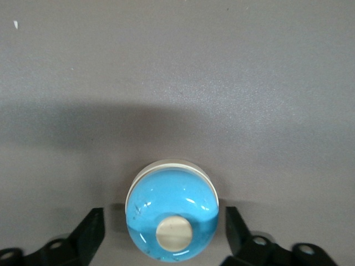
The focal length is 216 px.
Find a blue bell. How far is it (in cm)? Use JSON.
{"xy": [171, 222], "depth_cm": 11.3}
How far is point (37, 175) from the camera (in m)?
0.150
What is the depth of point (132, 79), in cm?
14.6
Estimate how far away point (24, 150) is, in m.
0.148
